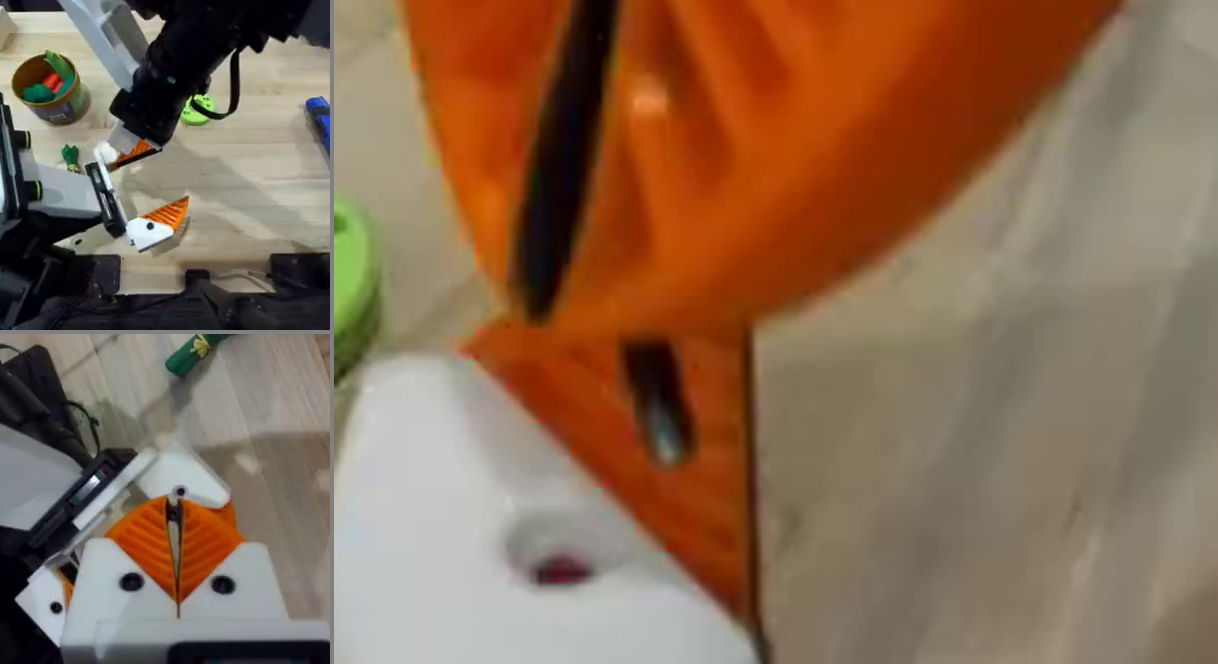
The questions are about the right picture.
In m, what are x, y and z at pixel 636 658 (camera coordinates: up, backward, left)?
(-0.021, -0.096, 0.009)

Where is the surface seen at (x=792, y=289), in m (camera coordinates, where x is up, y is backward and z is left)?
(0.004, -0.134, -0.001)

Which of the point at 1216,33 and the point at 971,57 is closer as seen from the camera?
the point at 971,57

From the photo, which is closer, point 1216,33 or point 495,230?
point 495,230

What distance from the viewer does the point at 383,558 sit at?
0.103 meters

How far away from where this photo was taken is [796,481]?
381 mm

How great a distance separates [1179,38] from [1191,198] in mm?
109

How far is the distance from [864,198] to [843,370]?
287mm

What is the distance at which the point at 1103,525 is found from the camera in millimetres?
383

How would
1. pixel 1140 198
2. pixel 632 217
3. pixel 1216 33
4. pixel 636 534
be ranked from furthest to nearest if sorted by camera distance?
pixel 1216 33 → pixel 1140 198 → pixel 632 217 → pixel 636 534

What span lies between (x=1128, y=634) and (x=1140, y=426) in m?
0.072

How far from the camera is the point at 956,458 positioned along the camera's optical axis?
0.394 m

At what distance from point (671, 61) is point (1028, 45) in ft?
0.108

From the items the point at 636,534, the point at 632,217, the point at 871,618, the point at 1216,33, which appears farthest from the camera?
the point at 1216,33

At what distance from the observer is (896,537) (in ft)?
1.219

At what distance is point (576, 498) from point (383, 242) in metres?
0.334

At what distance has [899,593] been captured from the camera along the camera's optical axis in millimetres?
359

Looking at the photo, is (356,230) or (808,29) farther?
(356,230)

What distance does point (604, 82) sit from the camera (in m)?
0.142

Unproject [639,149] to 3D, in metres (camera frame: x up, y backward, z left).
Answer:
(0.017, -0.131, 0.012)

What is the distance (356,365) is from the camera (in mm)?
390

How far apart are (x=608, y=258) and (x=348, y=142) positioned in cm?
35.0

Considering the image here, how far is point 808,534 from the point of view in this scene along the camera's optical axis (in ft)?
1.210
